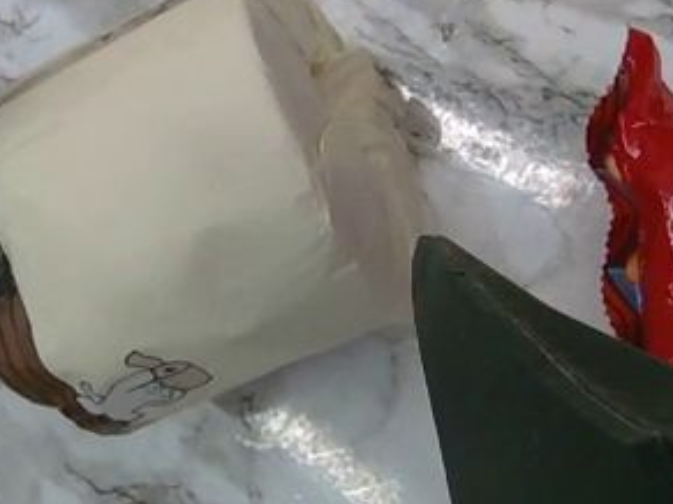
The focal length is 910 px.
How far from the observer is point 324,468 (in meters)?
0.319

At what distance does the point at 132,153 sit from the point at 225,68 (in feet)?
0.108

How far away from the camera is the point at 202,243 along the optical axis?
226mm

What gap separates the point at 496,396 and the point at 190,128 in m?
0.137

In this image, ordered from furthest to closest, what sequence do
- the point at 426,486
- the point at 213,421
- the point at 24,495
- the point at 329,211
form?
the point at 24,495 → the point at 213,421 → the point at 426,486 → the point at 329,211

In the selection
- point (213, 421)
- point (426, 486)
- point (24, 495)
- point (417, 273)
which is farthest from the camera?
point (24, 495)

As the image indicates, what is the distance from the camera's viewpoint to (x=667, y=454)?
0.228 ft

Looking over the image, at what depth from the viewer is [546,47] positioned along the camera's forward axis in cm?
30.7

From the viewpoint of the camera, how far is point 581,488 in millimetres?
85

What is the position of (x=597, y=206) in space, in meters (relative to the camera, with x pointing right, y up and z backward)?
(0.082, 0.015, -0.298)

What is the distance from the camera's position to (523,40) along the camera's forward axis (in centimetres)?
30.9

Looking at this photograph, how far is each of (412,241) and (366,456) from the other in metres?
0.089

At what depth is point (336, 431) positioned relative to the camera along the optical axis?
1.045 feet

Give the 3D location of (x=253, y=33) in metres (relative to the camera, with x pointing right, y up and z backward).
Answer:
(-0.021, 0.055, -0.225)

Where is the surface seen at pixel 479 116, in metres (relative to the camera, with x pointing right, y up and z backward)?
(0.048, 0.046, -0.312)

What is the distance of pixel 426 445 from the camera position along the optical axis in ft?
1.013

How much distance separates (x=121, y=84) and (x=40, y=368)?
0.264ft

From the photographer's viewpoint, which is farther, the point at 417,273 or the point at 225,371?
the point at 225,371

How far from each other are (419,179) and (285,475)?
11.2 cm

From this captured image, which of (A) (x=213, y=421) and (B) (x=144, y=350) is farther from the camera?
(A) (x=213, y=421)

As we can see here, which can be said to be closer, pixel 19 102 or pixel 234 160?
pixel 234 160

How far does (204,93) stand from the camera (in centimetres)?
22.6

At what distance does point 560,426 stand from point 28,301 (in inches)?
7.20
